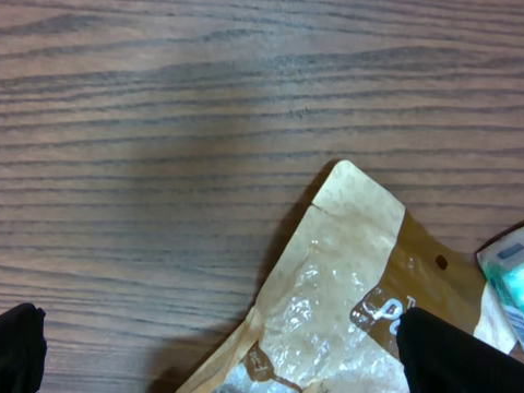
### What's the approach distance from the fingertips to the small white barcode label?
[A] 25.4 cm [B] 6.7 cm [C] 13.0 cm
B

### is the gripper right of the small white barcode label
[A] Yes [B] No
B

